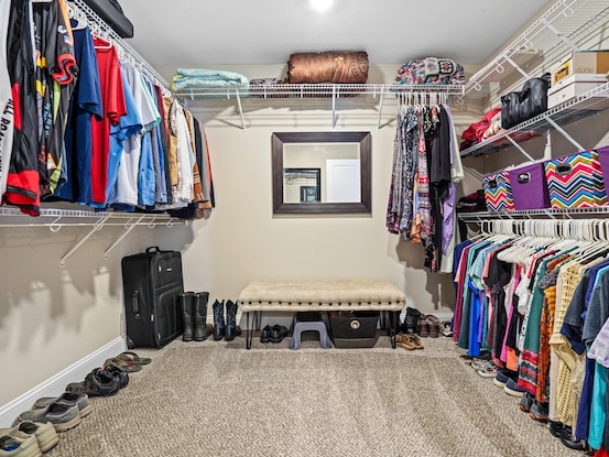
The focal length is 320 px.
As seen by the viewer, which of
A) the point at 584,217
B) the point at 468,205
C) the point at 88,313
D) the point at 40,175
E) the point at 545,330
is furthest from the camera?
the point at 468,205

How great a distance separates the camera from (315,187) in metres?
2.87

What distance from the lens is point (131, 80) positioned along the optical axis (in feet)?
5.48

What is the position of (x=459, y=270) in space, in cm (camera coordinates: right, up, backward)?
(108, -29, -218)

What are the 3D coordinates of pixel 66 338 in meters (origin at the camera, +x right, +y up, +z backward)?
(-1.40, -0.65, -1.92)

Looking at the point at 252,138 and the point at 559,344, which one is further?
the point at 252,138

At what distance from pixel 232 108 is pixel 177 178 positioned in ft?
3.92

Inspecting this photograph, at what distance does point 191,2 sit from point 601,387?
2.90 m

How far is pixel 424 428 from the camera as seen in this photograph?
1.48 metres

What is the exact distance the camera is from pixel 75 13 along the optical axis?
59.3 inches

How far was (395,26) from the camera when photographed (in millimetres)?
2305

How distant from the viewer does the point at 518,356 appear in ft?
5.44

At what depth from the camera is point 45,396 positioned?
1.74m

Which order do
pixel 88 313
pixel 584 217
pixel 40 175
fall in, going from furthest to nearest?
pixel 88 313
pixel 584 217
pixel 40 175

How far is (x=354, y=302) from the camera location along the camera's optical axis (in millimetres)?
2386

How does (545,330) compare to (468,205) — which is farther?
(468,205)

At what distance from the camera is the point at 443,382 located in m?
1.89

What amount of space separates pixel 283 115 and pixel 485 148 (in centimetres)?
171

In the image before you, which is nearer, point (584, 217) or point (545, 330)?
point (545, 330)

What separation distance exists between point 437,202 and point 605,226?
106 centimetres

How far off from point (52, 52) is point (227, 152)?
1.74 meters

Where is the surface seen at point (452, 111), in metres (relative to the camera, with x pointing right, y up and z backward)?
(1.37, 1.08, -2.91)

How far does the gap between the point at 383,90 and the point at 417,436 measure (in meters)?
2.50
